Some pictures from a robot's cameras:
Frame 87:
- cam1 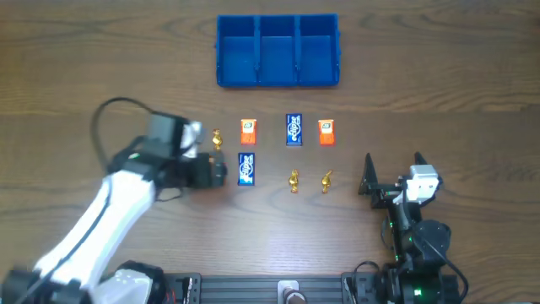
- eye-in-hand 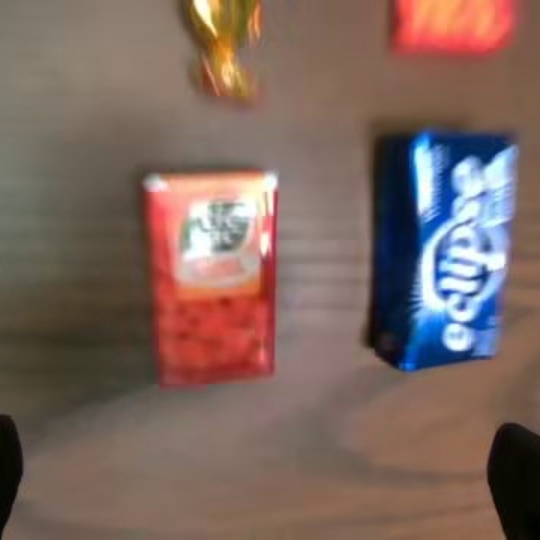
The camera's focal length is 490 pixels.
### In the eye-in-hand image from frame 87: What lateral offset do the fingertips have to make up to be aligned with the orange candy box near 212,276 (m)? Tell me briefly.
Close to 0.014 meters left.

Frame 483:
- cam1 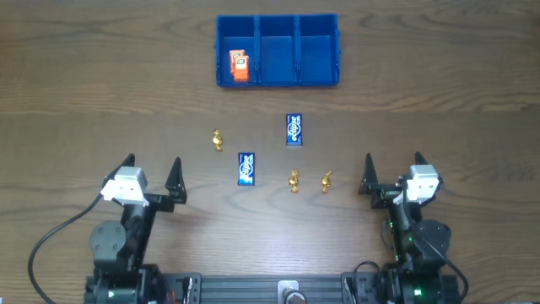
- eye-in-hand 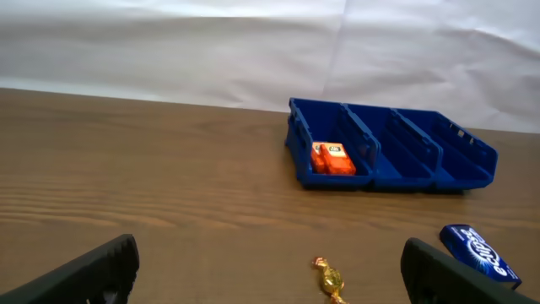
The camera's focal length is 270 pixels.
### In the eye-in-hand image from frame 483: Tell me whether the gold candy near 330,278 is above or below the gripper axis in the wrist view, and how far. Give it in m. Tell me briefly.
0.155 meters down in the wrist view.

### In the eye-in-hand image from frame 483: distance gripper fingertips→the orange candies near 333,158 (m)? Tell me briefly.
The orange candies near 333,158 is 0.311 meters away.

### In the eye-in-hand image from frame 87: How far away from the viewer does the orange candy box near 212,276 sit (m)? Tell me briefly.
I'd estimate 0.151 meters.

